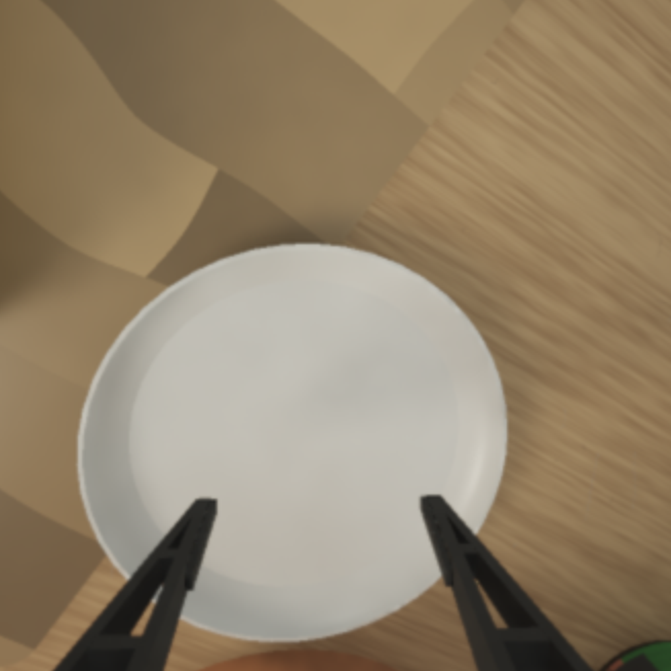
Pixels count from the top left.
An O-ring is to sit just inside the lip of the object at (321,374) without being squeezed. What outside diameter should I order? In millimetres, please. 141 millimetres
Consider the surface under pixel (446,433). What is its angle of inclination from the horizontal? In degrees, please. 0°
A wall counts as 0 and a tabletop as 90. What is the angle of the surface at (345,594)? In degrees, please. 56°
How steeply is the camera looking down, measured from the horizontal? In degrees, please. 72°
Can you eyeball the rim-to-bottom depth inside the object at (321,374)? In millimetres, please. 12 millimetres
